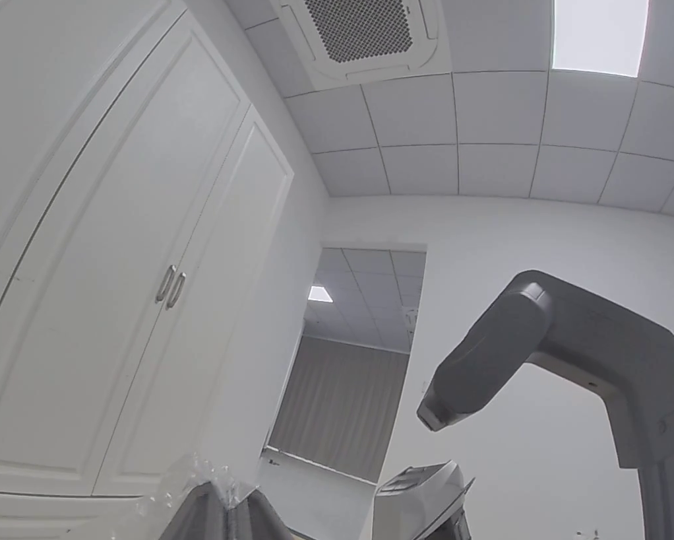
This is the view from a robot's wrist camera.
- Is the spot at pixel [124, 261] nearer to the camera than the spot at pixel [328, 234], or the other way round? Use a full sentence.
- Between the spot at pixel [328, 234] and the spot at pixel [124, 261], the one that comes first in depth is the spot at pixel [124, 261].
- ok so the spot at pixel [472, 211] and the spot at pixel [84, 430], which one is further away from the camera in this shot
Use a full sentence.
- For the spot at pixel [472, 211] versus the spot at pixel [84, 430], the deeper object is the spot at pixel [472, 211].
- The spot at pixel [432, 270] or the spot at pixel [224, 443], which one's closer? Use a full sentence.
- Depth-wise, of the spot at pixel [224, 443] and the spot at pixel [432, 270], the nearer is the spot at pixel [224, 443].
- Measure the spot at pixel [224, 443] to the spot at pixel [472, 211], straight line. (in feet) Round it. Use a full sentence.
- distance from the spot at pixel [224, 443] to the spot at pixel [472, 211] is roughly 9 feet
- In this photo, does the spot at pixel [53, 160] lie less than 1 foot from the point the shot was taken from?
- No
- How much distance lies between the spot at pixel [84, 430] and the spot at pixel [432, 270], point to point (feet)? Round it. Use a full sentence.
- The distance of the spot at pixel [84, 430] from the spot at pixel [432, 270] is about 8 feet.
